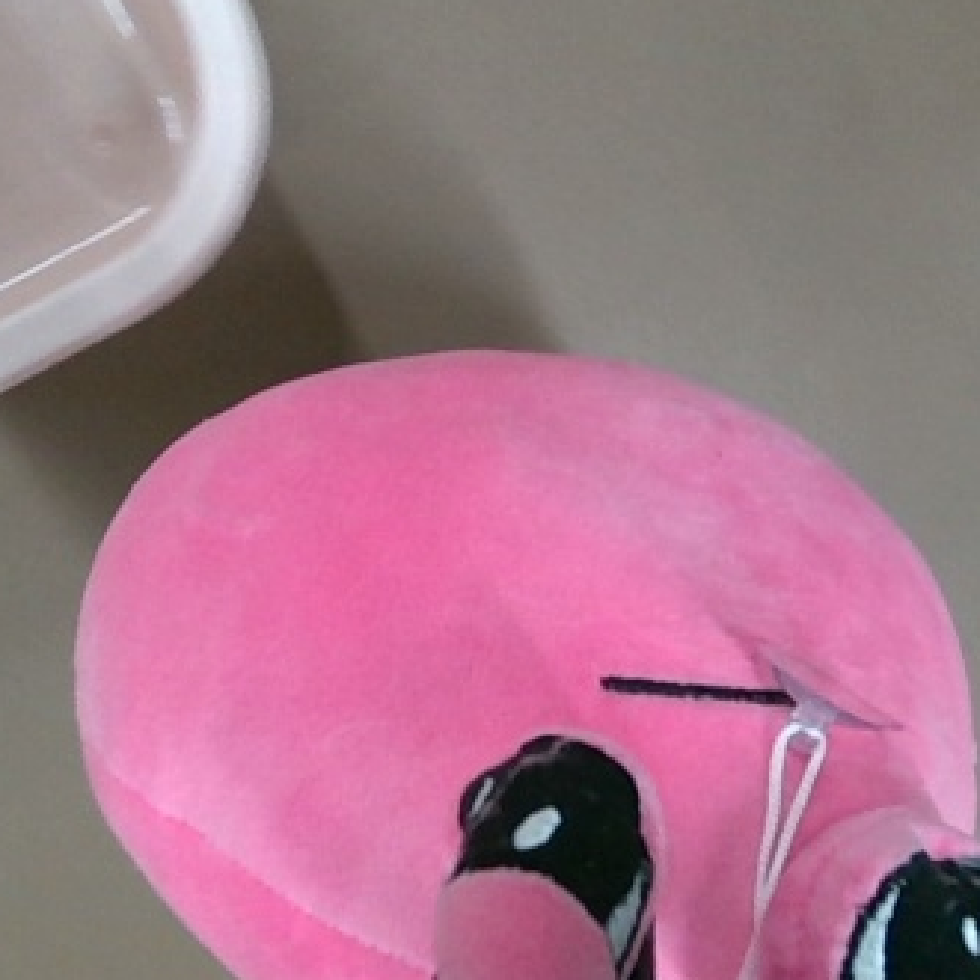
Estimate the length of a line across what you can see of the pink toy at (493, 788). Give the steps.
Real size ≈ 14.7 cm
Edges: (123, 838), (968, 726)
Apparent size = √((968 - 123)² + (838 - 726)²) = 852 px
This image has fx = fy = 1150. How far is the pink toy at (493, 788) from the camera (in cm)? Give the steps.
Depth = focal length · real size / apparent size = 1150 · 14.7 / 852 = 19.8 cm
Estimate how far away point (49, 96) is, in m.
0.381
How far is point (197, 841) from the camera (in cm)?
18.5
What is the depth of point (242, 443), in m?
0.219
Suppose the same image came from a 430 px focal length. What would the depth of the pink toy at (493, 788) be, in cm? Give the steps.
Depth = focal length · real size / apparent size = 430 · 14.7 / 852 = 7.4 cm
